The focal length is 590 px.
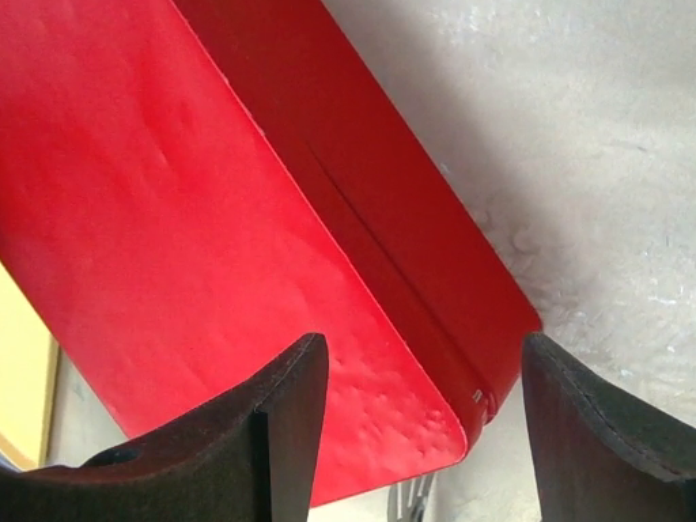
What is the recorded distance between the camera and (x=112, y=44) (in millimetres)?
209

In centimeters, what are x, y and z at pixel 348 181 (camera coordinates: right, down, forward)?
(0.1, -2.5, 19.2)

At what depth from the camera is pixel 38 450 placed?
0.58 meters

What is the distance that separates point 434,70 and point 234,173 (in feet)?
0.27

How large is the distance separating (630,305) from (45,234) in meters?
0.25

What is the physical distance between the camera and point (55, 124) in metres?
0.24

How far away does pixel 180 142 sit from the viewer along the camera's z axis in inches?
8.18

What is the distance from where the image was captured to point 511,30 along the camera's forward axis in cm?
19.7

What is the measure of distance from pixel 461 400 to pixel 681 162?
0.11 meters

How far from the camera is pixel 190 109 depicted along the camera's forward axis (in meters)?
0.20

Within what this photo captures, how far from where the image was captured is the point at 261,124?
0.607 feet

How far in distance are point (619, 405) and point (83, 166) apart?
222 millimetres

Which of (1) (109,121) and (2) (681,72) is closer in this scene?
(2) (681,72)

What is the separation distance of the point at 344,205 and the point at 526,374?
81 mm

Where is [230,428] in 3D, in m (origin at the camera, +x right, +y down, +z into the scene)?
(-0.017, 0.024, 0.087)

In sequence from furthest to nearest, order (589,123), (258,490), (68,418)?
(68,418)
(589,123)
(258,490)

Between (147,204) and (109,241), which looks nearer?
(147,204)

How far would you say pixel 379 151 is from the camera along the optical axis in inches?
8.16

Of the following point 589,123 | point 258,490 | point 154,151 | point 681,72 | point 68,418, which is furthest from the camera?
point 68,418

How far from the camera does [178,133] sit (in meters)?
0.21

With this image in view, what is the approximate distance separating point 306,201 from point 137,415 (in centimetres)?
17.4

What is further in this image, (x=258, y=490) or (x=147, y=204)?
(x=147, y=204)

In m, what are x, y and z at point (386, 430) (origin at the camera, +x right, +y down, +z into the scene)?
(0.014, 0.058, 0.200)
